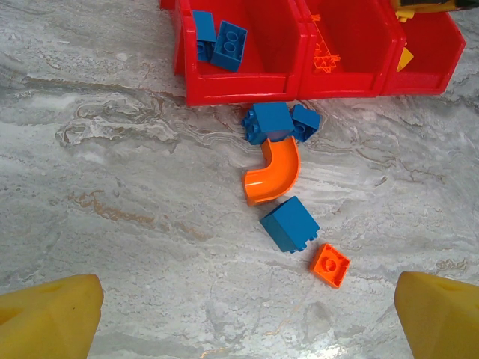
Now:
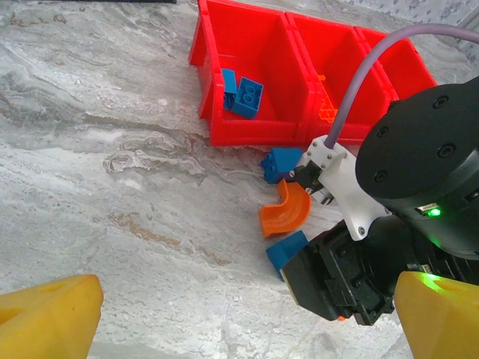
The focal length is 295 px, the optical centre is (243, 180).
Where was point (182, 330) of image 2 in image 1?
[163, 314]
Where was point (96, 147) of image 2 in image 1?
[44, 117]
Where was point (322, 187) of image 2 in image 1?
moved
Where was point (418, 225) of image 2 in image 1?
moved
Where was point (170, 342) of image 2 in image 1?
[149, 327]
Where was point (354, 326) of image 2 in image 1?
[349, 292]
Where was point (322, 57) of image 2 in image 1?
out of view
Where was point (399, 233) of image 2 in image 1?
moved
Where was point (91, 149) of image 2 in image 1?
[39, 120]
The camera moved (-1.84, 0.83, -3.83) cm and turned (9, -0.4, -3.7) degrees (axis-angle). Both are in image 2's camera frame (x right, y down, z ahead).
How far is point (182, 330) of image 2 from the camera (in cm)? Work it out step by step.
Match in image 1: (163, 314)
Lens distortion: small
With the camera's turn undone = (163, 314) rotated by (-9, 0.4, 3.7) degrees = (147, 368)
Parallax in y = 368 - 330 = 38 px
Pixels from centre = 368 - 180 = 188 px
Depth = (focal length * move down - pixels from centre * move ahead) / parallax = (295 * 0.83 - 188 * (-3.83)) / 38 = (244.85 - (-720.04)) / 38 = 964.89 / 38 = 25.4 cm
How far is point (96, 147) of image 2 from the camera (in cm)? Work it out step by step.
Match in image 1: (44, 117)
Lens distortion: small
With the camera's turn undone = (44, 117) rotated by (-9, 0.4, 3.7) degrees = (55, 152)
Parallax in x = 55 - 96 = -41 px
Pixels from centre = 55 - 243 = -188 px
Depth = (focal length * move right - pixels from centre * move ahead) / parallax = (295 * (-1.84) - (-188) * (-3.83)) / (-41) = (-542.8 - 720.04) / (-41) = -1262.84 / (-41) = 30.8 cm
